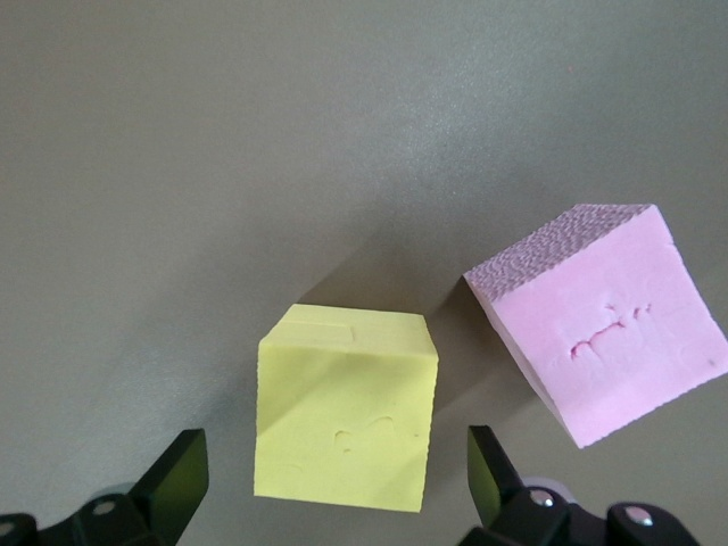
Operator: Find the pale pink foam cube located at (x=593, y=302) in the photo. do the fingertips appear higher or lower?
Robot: Lower.
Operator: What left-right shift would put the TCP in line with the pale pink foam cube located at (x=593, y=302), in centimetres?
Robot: Right by 8 centimetres.
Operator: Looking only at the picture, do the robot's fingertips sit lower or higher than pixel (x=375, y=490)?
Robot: Higher.
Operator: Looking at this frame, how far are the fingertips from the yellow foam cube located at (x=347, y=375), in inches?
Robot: 1 inch.
